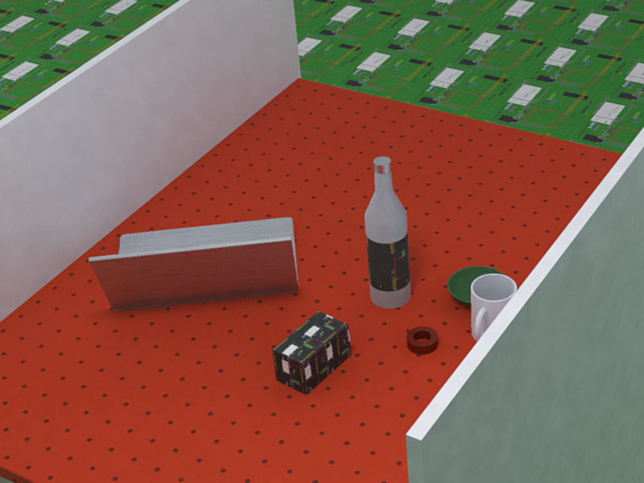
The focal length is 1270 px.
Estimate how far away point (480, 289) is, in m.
2.27
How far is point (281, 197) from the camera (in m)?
2.70
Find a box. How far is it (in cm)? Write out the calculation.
Pixel: (311, 352)
Edge pixels: (279, 381), (344, 323)
Size in the image = sqrt((344 - 279)^2 + (381 - 323)^2) = 87 px
Real size: about 15.1 cm
Distance = focal length * real size / size in the image = 1270 * 15.1 / 87 = 220.4 cm
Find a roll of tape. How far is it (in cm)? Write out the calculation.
Pixel: (422, 346)
Edge pixels: (406, 340), (437, 340)
Size in the image = 437 - 406 = 31 px
Real size: about 5.4 cm
Distance = focal length * real size / size in the image = 1270 * 5.4 / 31 = 221.2 cm
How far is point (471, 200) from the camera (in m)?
2.63
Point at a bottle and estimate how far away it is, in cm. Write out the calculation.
Pixel: (387, 241)
Edge pixels: (365, 233), (406, 231)
Size in the image = sqrt((406 - 365)^2 + (233 - 231)^2) = 41 px
Real size: about 7.4 cm
Distance = focal length * real size / size in the image = 1270 * 7.4 / 41 = 229.2 cm
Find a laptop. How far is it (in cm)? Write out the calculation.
Pixel: (200, 265)
Edge pixels: (96, 275), (294, 254)
Size in the image = sqrt((294 - 96)^2 + (275 - 254)^2) = 199 px
Real size: about 35.8 cm
Distance = focal length * real size / size in the image = 1270 * 35.8 / 199 = 228.5 cm
